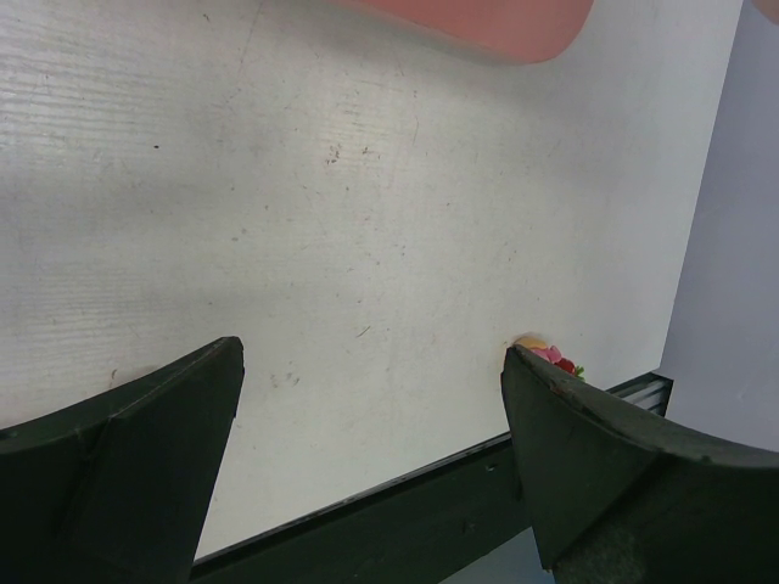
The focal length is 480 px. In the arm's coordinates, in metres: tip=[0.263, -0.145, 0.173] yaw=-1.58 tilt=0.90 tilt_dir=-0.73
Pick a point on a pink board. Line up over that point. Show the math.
Pink board: at (528, 31)
Going straight down, the gripper lands at: (200, 270)
Offset right in the picture ≈ 0.238 m
Offset up in the picture ≈ 0.156 m
Picture right, in the arm's axes = (cos(yaw), sin(yaw)) = (cos(-1.58), sin(-1.58)) = (-0.009, -1.000)
Picture up, in the arm's axes = (-sin(yaw), cos(yaw)) = (1.000, -0.009)
Move = offset right × picture right + offset up × picture up = 0.238 × (-0.009, -1.000) + 0.156 × (1.000, -0.009) = (0.154, -0.239) m
Target = tip + move = (0.263, -0.145) + (0.154, -0.239) = (0.417, -0.384) m
Distance to move = √(0.154² + (-0.239)²) = 0.284 m
Lined up before the move (within 0.02 m)? 0.284 ≥ 0.02, so no
